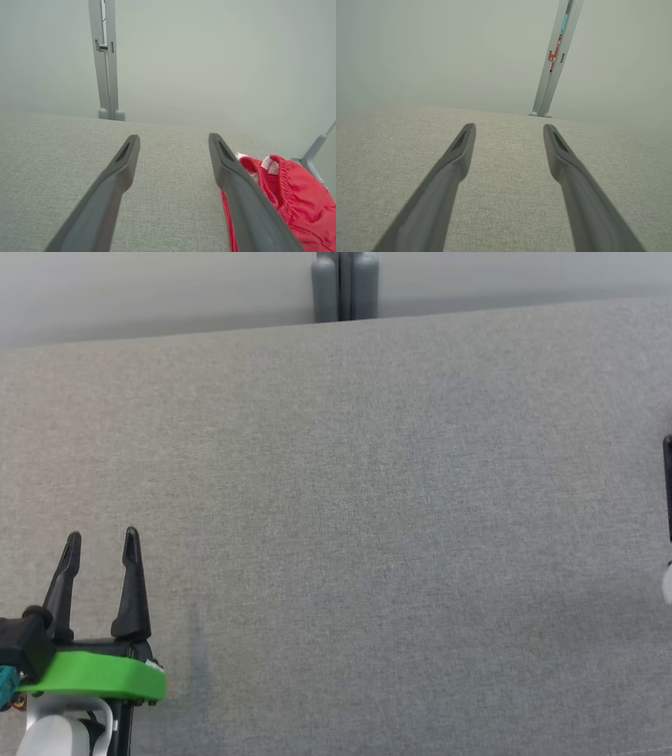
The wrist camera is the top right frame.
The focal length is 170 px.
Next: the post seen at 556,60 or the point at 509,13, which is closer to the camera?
point at 509,13
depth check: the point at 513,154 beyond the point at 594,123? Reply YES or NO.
NO.
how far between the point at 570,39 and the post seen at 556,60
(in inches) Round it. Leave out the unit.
3
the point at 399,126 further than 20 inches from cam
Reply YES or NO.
NO.
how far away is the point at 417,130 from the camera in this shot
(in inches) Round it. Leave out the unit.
12
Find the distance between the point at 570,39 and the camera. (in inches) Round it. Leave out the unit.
24
